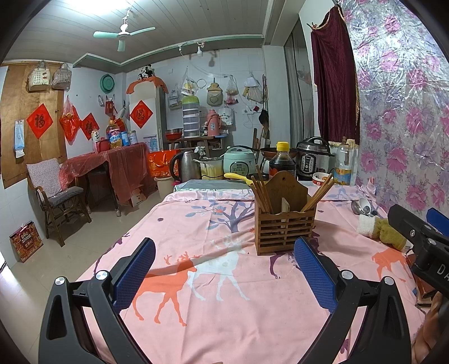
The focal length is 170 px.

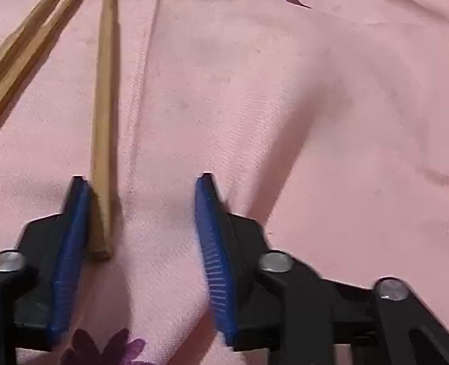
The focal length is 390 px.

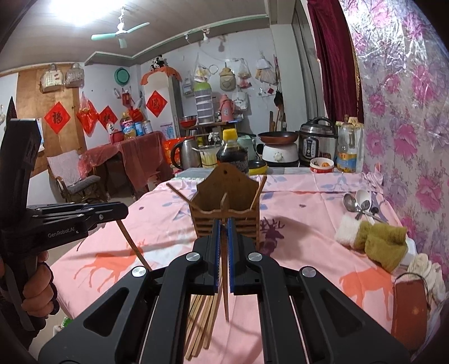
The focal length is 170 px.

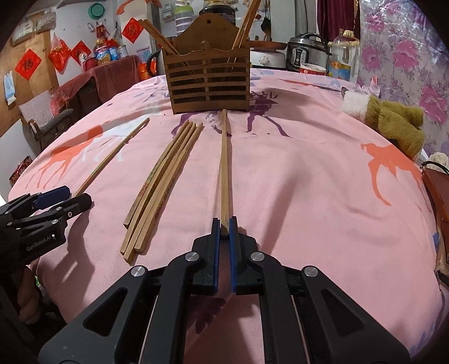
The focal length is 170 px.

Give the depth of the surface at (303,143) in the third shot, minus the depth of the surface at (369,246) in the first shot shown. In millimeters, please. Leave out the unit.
570

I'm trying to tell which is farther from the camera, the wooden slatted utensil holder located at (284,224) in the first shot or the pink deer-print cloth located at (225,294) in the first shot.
wooden slatted utensil holder

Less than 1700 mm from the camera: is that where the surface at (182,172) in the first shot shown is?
Yep

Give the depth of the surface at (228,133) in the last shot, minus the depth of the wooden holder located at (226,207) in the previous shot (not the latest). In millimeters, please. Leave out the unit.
-123

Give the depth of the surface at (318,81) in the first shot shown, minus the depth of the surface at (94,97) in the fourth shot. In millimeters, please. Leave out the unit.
-367

